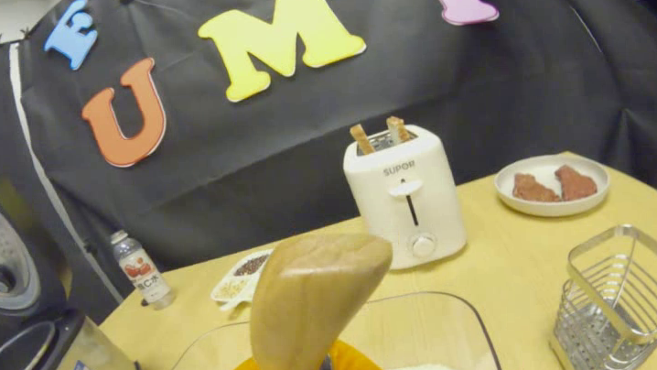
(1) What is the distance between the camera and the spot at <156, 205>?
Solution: about 70.7 cm
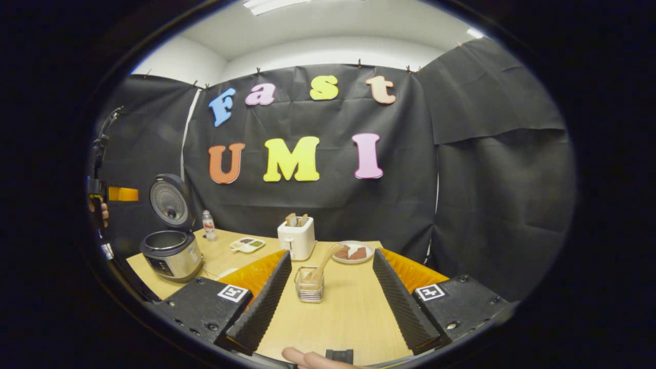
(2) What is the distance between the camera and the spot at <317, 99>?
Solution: about 97.2 cm
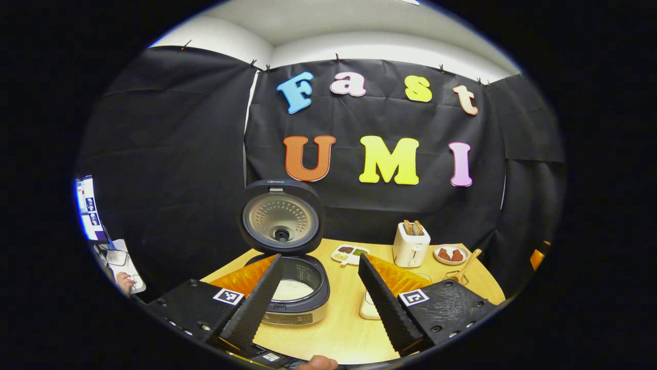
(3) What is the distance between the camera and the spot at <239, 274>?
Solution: about 9.4 cm
